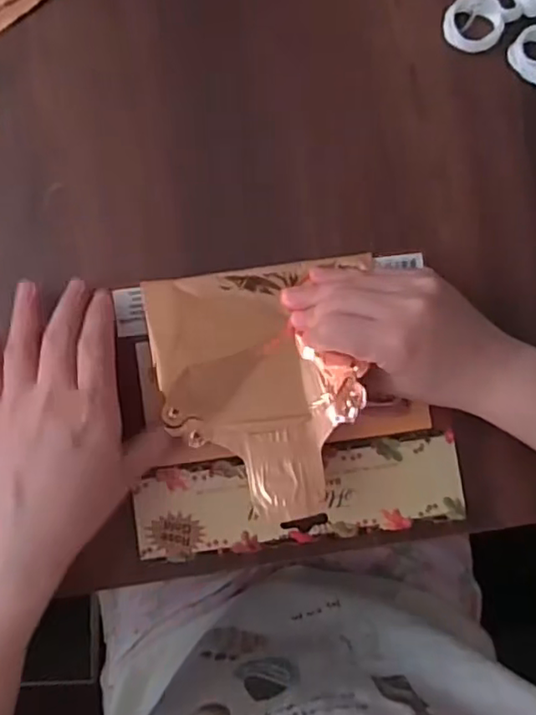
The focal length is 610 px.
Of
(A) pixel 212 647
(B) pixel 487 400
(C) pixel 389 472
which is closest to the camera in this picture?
(B) pixel 487 400

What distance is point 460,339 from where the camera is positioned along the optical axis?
32.0 cm

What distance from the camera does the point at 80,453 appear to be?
29.6cm

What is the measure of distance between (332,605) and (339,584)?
37 mm

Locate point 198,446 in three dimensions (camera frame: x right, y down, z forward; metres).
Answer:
(-0.038, 0.050, 0.338)

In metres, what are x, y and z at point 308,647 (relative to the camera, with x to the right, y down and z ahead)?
(0.028, 0.203, 0.424)

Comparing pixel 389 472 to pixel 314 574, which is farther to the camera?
pixel 314 574

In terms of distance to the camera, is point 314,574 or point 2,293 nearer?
point 2,293

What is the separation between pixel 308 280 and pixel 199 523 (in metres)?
0.16

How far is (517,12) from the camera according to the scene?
1.243ft

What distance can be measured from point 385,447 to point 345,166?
17.3cm

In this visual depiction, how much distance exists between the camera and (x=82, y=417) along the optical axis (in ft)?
0.98

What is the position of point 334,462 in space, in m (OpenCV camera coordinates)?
(0.040, 0.062, 0.359)

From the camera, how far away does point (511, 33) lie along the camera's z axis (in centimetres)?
38.0

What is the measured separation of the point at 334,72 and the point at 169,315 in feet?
0.60

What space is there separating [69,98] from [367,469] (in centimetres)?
28.4

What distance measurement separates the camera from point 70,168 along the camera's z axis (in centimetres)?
36.6

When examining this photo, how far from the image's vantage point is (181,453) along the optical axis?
0.34 meters

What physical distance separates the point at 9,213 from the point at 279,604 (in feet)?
1.14

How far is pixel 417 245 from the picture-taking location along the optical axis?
37.6 centimetres

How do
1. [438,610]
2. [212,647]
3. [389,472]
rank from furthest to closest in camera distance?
[438,610] > [212,647] > [389,472]

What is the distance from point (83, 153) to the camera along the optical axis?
36.7cm

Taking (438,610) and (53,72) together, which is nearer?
(53,72)
